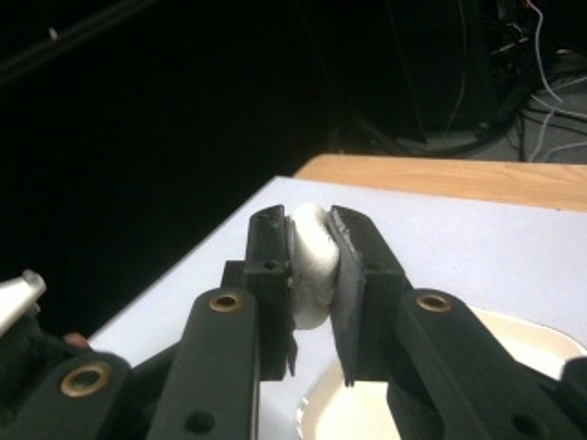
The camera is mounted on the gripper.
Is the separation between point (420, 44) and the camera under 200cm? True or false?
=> true
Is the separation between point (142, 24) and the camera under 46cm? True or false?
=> false
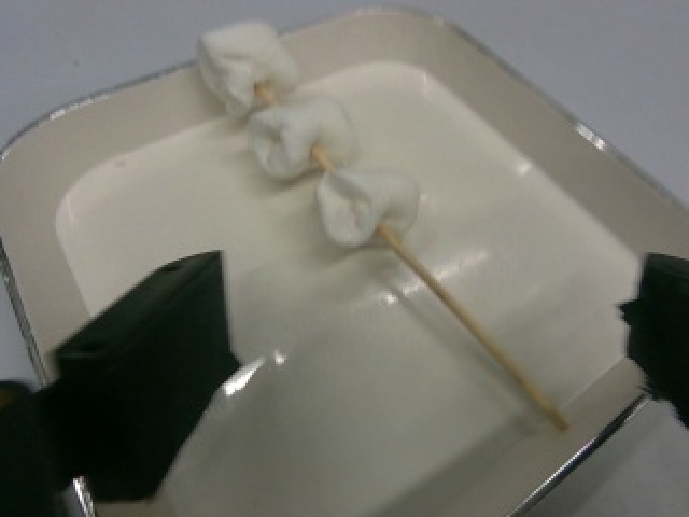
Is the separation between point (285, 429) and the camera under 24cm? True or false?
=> true
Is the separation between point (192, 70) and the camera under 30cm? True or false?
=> true
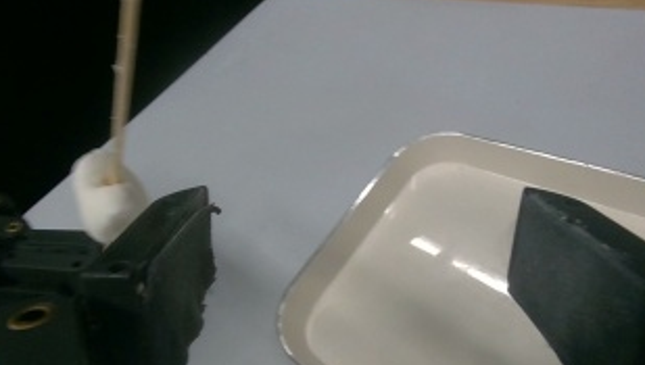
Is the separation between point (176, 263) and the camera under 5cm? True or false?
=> false
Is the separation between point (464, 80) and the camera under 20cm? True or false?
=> false
